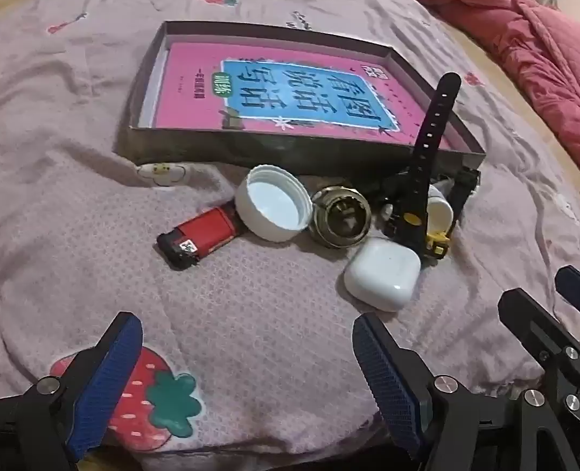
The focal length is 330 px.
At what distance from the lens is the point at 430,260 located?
9.22 inches

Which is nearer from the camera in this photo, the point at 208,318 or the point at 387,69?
the point at 208,318

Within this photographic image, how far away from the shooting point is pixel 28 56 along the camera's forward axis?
251mm

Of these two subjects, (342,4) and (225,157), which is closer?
(225,157)

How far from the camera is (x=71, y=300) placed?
14.6cm

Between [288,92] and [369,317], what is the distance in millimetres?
254

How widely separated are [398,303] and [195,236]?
0.12 m

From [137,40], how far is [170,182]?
246 millimetres

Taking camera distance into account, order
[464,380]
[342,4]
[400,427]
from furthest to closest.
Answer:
[342,4], [464,380], [400,427]

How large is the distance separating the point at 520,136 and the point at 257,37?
16.30 inches

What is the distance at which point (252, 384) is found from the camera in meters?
0.16

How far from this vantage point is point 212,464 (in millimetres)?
141

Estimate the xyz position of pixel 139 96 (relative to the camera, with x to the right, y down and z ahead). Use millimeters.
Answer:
(-113, -107, 220)

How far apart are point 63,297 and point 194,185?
0.11 m

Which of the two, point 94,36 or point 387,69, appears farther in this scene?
point 387,69

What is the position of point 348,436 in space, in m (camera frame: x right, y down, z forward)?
(0.035, 0.111, 0.159)

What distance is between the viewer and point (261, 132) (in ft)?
0.68

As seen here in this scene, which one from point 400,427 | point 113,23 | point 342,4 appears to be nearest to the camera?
point 400,427

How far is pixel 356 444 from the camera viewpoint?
163 millimetres

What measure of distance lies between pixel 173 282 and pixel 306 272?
0.257 feet

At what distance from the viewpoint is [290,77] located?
1.061 feet

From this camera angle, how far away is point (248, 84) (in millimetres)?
299

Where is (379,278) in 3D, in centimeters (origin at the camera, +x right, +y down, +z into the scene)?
(5.3, 2.5, 19.0)
